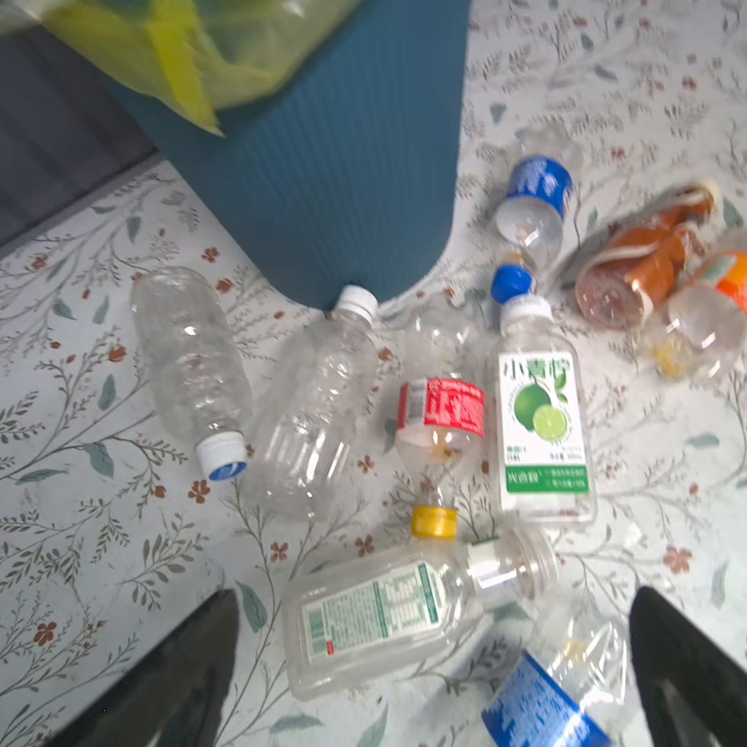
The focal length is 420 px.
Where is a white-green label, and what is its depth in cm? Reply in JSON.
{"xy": [544, 455], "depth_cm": 27.4}
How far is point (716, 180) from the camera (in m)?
0.401
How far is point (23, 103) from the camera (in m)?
0.392
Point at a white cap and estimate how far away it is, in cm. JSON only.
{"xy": [221, 449], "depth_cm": 28.7}
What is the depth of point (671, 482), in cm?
30.2
